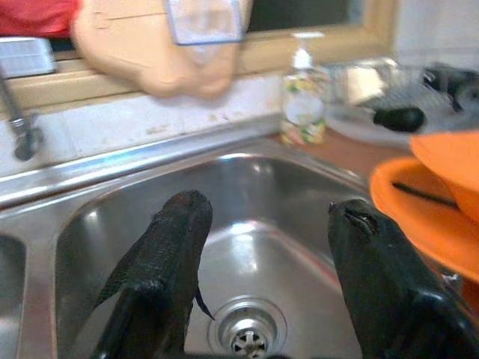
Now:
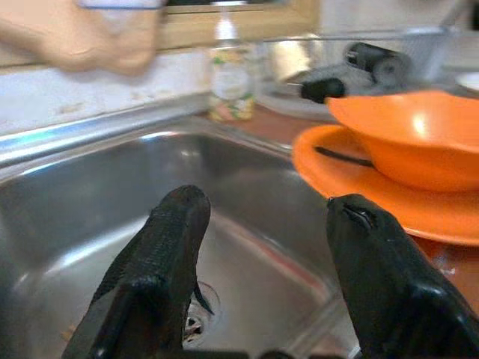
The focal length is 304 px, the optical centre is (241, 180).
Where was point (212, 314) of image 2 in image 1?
[278, 333]
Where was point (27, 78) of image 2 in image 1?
[126, 104]
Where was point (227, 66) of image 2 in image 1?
[301, 93]
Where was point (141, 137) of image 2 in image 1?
[215, 158]
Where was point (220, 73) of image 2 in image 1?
[294, 100]
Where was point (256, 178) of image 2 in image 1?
[325, 205]
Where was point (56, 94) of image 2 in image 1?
[147, 117]
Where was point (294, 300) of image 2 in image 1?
hidden
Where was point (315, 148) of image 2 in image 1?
[392, 183]
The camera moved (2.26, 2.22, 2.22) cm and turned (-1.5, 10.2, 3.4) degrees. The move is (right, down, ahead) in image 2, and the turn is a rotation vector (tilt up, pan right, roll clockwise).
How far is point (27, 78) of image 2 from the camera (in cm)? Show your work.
Match in image 1: (126, 104)
Lens distortion: small
Without the rotation = (126, 104) rotated by (1.5, -10.2, -3.4) degrees = (53, 97)
Shift in x = 53 - 27 = 26 px
Pixels from centre = 53 - 241 = -188 px
Depth = (focal length · move right - pixels from centre · move ahead) / shift = (304 · 2.26 - (-188) · 2.22) / 26 = (687.04 - (-417.36)) / 26 = 1104.4 / 26 = 42.5 cm
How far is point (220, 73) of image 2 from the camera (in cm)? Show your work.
Match in image 1: (294, 100)
Lens distortion: small
Without the rotation = (294, 100) rotated by (1.5, -10.2, -3.4) degrees = (235, 91)
Shift in y = 91 - 73 = 18 px
Pixels from centre = 91 - 180 = -89 px
Depth = (focal length · move down - pixels from centre · move ahead) / shift = (304 · 2.22 - (-89) · 2.22) / 18 = (674.88 - (-197.58)) / 18 = 872.46 / 18 = 48.5 cm
